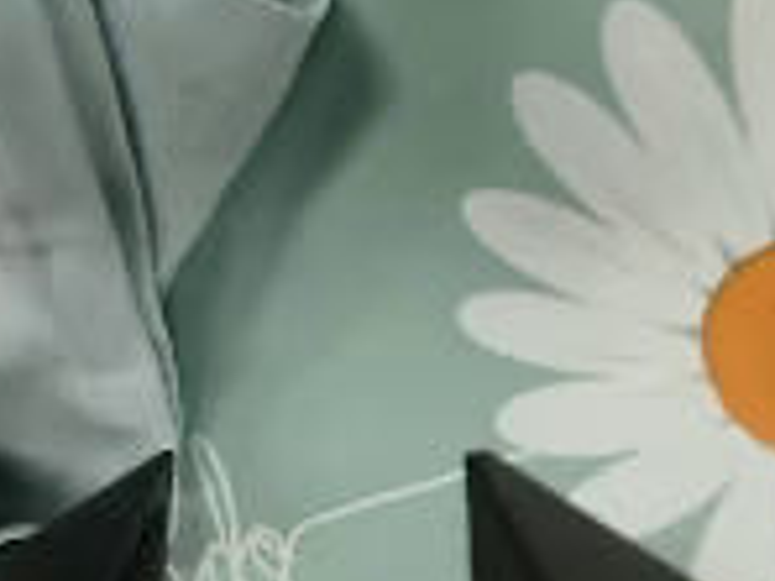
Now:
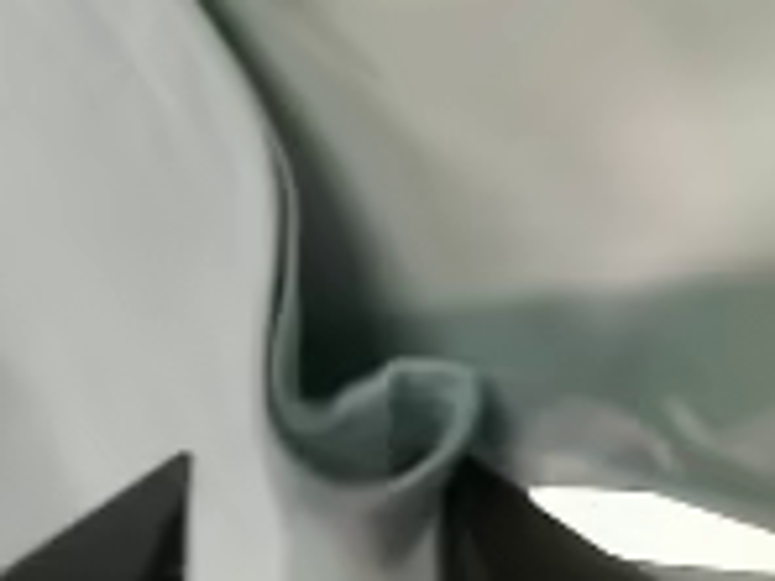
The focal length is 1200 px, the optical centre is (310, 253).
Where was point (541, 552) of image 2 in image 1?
on the gripper
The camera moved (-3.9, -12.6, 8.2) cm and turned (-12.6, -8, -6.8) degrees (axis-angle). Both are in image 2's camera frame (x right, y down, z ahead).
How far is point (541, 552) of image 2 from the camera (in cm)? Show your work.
In image 1: it moves with the camera, so can't triangulate
Depth by eye ~ 15.3 cm
